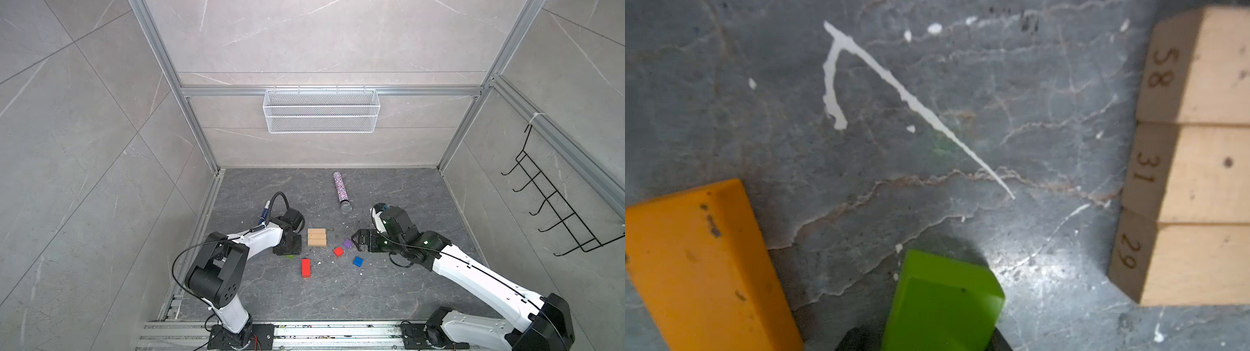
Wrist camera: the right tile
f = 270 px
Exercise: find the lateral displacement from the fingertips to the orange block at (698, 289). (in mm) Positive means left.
+58
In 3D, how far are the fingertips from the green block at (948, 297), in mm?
31
